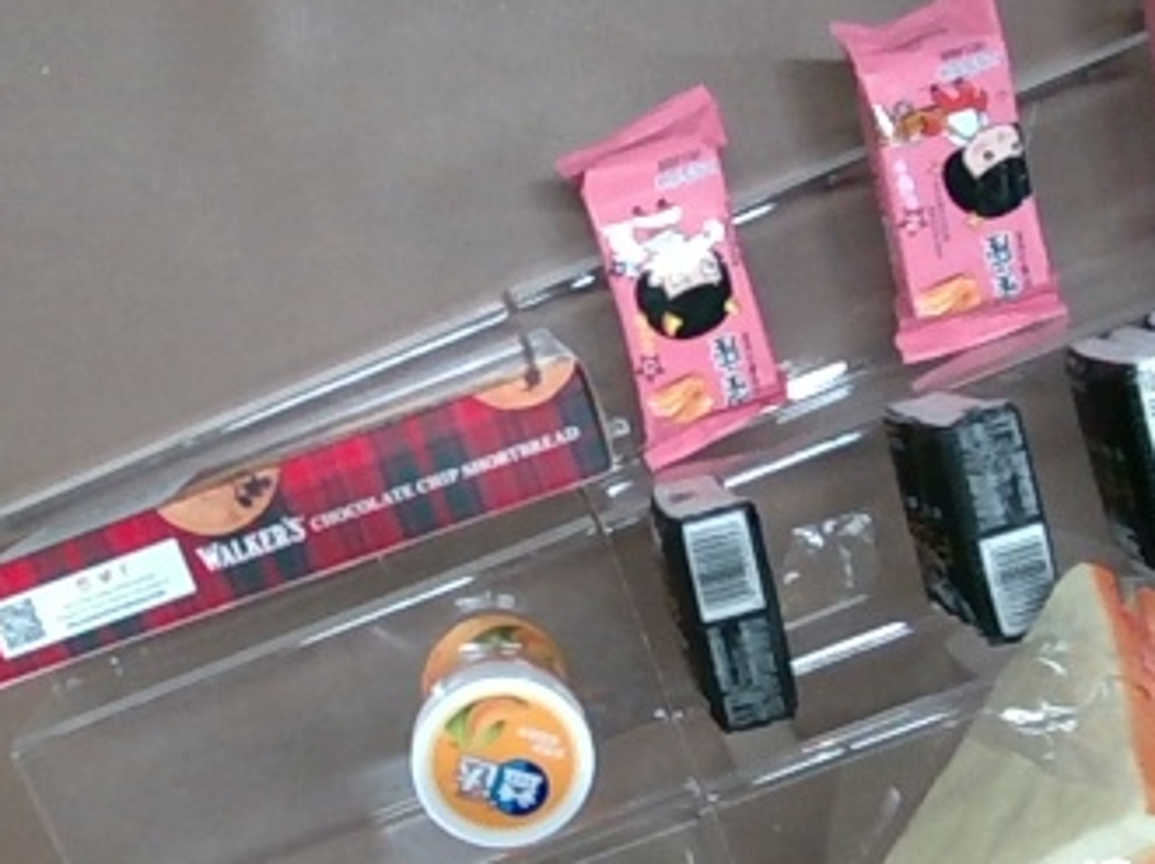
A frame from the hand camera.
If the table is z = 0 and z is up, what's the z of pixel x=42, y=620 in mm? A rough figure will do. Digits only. 109
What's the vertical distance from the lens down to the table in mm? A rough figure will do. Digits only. 557
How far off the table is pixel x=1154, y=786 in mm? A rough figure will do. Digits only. 246
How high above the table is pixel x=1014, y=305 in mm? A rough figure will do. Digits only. 54
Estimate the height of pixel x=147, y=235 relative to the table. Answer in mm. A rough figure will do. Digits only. 0
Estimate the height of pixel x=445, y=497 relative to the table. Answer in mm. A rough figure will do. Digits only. 110
